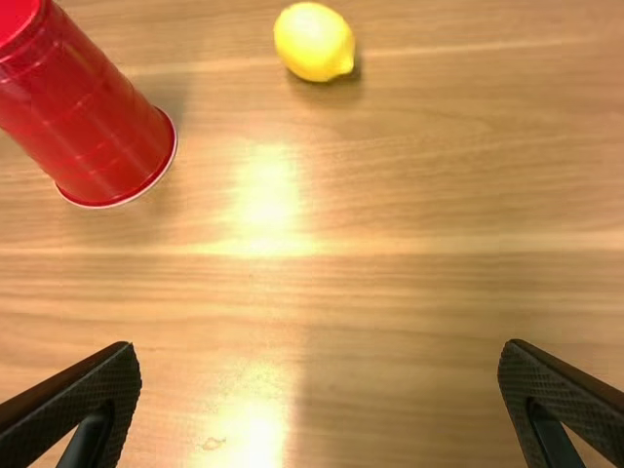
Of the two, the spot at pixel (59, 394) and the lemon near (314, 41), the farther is the lemon near (314, 41).
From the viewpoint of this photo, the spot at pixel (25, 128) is 20.7 cm away.
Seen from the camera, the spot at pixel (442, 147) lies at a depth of 26.0 cm.
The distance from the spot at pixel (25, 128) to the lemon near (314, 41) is 18.1 cm.
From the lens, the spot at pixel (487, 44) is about 29.3 cm away.
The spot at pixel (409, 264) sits 23.0 cm from the camera.
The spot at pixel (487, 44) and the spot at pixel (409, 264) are 19.3 cm apart.
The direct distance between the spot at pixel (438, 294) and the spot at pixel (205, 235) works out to 15.1 cm.
